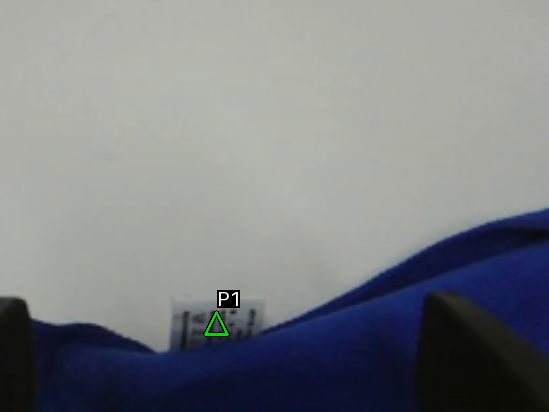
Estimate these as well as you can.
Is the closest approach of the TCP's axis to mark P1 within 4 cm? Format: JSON {"estimate": false}
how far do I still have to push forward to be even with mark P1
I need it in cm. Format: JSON {"estimate_cm": 8.2}
